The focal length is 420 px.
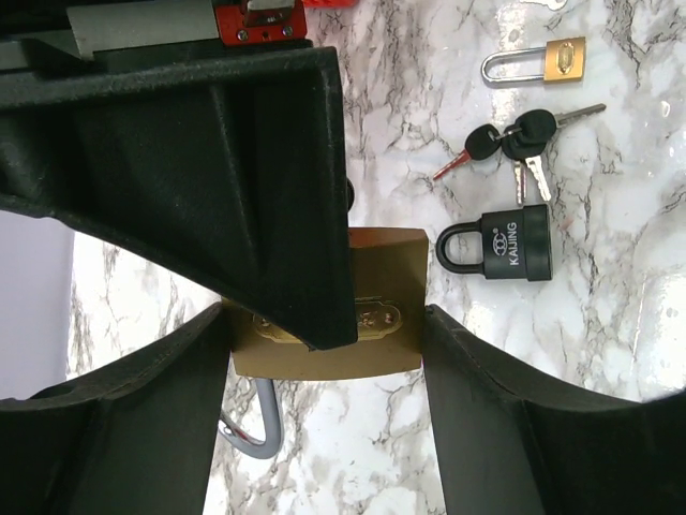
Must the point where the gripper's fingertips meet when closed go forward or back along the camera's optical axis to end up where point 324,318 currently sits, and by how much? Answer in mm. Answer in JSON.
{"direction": "back", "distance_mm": 34}

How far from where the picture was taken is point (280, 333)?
5.38 inches

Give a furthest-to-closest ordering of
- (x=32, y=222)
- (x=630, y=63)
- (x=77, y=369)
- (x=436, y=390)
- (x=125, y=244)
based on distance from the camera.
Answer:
(x=77, y=369) > (x=32, y=222) > (x=630, y=63) > (x=436, y=390) > (x=125, y=244)

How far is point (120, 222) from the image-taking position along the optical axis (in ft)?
0.307

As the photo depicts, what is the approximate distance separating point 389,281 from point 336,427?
32.4cm

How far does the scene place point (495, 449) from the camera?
0.244 feet

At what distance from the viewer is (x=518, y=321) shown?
1.106ft

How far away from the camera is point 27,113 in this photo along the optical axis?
0.074 metres

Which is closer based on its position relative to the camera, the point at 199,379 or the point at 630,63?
the point at 199,379

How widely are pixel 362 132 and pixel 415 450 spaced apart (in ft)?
0.969

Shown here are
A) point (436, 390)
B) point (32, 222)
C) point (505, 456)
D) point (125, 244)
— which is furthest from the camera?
point (32, 222)

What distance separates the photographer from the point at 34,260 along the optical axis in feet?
1.846

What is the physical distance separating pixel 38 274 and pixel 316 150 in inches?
24.88

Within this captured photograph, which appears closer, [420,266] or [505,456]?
[505,456]

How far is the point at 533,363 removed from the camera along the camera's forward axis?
0.333 m

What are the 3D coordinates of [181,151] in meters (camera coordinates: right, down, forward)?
(-0.036, -0.024, 0.090)

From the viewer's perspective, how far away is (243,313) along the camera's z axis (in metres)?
0.135

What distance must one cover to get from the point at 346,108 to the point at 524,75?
0.158 m

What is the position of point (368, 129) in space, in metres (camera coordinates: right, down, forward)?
(0.021, -0.124, 0.391)

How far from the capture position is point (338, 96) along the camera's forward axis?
8.7 centimetres

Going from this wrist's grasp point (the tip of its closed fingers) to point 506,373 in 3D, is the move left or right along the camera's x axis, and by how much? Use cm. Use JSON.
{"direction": "right", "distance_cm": 3.9}

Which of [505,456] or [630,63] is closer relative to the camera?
[505,456]

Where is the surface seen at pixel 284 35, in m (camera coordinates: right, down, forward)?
(-0.013, -0.049, 0.090)

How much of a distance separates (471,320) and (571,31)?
237mm

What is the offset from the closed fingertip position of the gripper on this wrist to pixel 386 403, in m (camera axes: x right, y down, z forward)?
(0.044, 0.112, 0.240)

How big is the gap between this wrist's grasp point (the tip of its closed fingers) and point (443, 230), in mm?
236

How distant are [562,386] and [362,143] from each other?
0.344 meters
